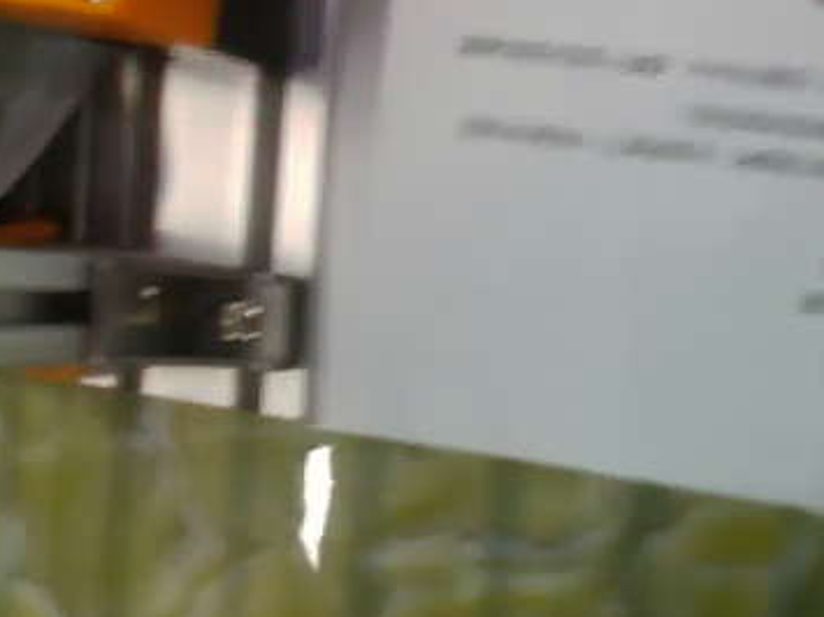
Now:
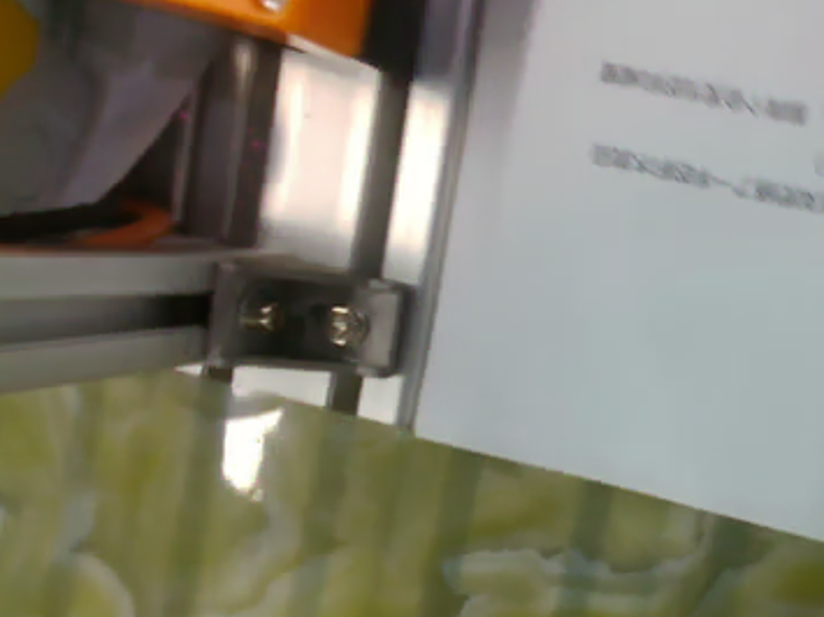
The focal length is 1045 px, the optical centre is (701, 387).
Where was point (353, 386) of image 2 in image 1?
[254, 383]
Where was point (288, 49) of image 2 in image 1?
[170, 60]
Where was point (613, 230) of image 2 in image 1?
[493, 202]
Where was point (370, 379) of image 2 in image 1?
[269, 373]
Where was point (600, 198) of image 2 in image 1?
[476, 171]
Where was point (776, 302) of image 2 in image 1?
[660, 257]
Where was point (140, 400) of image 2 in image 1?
[59, 421]
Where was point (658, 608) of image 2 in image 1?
[582, 584]
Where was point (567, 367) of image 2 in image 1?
[462, 345]
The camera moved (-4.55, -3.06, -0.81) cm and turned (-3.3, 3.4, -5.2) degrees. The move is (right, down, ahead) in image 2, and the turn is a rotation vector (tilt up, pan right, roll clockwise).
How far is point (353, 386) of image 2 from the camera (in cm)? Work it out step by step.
Same point in image 1: (254, 383)
Lens distortion: small
Corrected for the turn = (254, 383) rotated by (3.3, -3.4, 5.2) degrees = (182, 277)
Disparity in x = 182 - 353 = -171 px
Pixels from centre = 182 - 701 = -519 px
Depth = (focal length × move right - pixels from centre × move ahead) / disparity = (1045 × (-4.55) - (-519) × (-0.81)) / (-171) = (-4754.75 - 420.39) / (-171) = -5175.14 / (-171) = 30.3 cm
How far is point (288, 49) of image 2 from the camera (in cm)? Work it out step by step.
Same point in image 1: (170, 60)
Lens distortion: small
Corrected for the turn = (170, 60) rotated by (3.3, -3.4, 5.2) degrees = (114, -72)
Disparity in x = 114 - 288 = -174 px
Pixels from centre = 114 - 701 = -587 px
Depth = (focal length × move right - pixels from centre × move ahead) / disparity = (1045 × (-4.55) - (-587) × (-0.81)) / (-174) = (-4754.75 - 475.47) / (-174) = -5230.22 / (-174) = 30.1 cm
